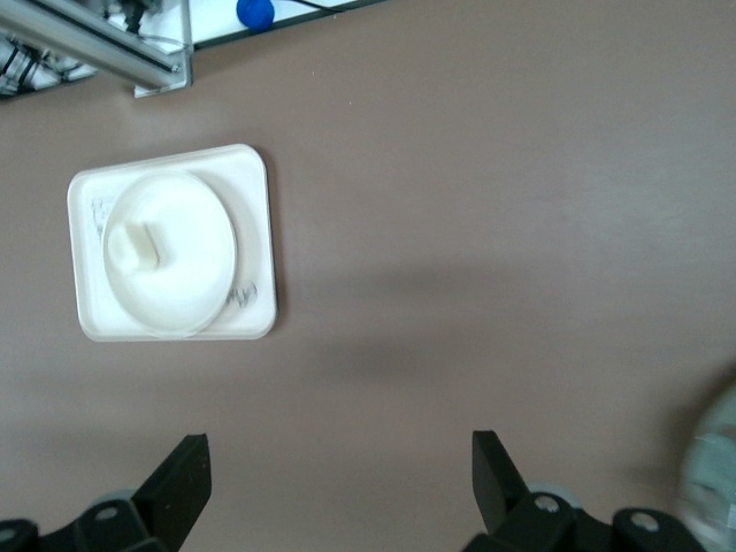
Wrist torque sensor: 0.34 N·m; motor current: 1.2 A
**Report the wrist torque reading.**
The wrist torque reading is 0.34 N·m.

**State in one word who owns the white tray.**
Unknown

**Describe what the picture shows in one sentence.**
A white square tray with a round white disc-shaped item on it sits on a brownish surface, with black gripper fingers at the bottom edge and a metal bar and a blue round object near the top left.

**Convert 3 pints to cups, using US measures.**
6 cups

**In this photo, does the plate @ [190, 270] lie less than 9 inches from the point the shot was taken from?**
nope

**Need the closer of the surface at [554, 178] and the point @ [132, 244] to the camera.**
the surface at [554, 178]

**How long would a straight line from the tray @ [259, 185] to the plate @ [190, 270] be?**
5.3 inches

